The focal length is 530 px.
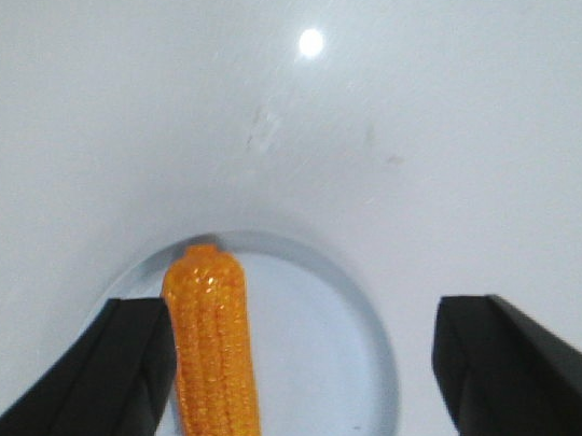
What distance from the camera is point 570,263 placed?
329 millimetres

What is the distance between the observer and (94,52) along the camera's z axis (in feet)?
1.033

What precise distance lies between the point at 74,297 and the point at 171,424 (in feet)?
0.290

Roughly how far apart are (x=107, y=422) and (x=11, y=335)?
0.256 metres

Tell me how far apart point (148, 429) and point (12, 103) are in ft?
0.899

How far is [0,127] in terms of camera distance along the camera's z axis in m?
0.306

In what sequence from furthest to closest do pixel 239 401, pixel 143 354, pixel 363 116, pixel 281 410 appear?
1. pixel 363 116
2. pixel 281 410
3. pixel 239 401
4. pixel 143 354

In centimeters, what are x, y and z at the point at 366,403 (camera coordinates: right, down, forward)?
(4.3, 10.5, 30.7)

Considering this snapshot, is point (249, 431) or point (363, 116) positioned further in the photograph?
point (363, 116)

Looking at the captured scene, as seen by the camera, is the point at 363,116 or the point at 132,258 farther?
the point at 363,116

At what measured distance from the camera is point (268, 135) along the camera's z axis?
0.320m

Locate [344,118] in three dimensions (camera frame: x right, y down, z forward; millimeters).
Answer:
(33, -61, 325)

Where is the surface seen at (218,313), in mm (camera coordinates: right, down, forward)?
(-36, 47, 264)

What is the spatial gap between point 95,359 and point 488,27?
0.328 m

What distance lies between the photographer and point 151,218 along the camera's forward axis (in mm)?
309

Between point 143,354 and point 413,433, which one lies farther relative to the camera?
point 413,433

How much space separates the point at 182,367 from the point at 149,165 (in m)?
0.119

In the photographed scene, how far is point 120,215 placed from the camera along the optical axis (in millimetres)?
308

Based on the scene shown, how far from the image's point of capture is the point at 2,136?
0.306 m

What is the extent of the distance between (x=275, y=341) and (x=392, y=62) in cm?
18.5

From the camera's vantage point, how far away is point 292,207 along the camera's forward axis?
1.038 feet

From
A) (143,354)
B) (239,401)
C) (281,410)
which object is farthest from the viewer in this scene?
(281,410)

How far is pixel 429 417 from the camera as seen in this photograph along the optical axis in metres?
0.310
